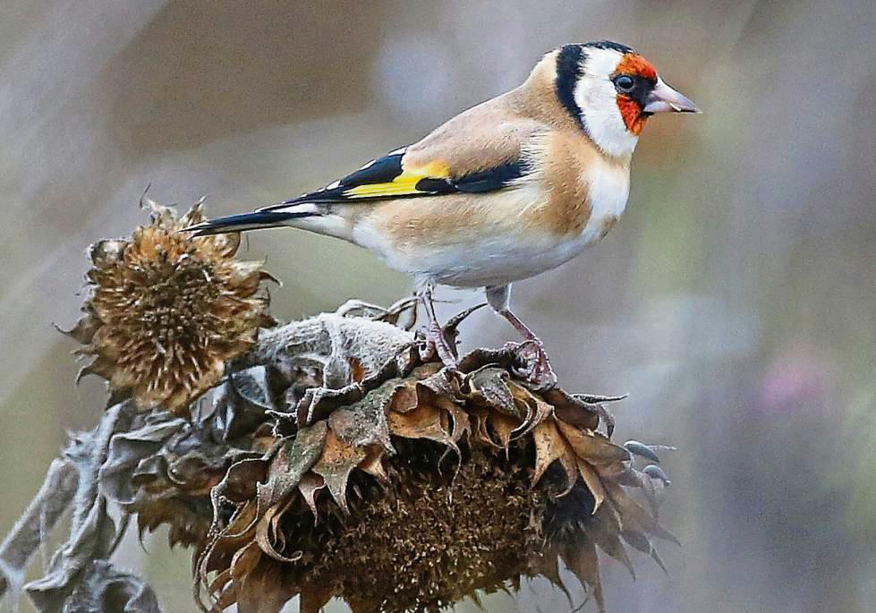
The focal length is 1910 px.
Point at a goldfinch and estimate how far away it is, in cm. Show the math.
Position in the image: (497, 184)
Endpoints: (197, 234), (687, 98)
Size in pixels = √((687 - 197)² + (234 - 98)²) = 509 px
Physical size ≈ 11.8 cm
Distance = focal length · physical size / size in pixels = 1910 · 11.8 / 509 = 44.3 cm
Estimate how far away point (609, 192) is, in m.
0.44
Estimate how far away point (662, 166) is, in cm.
55.4
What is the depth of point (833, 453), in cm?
43.8
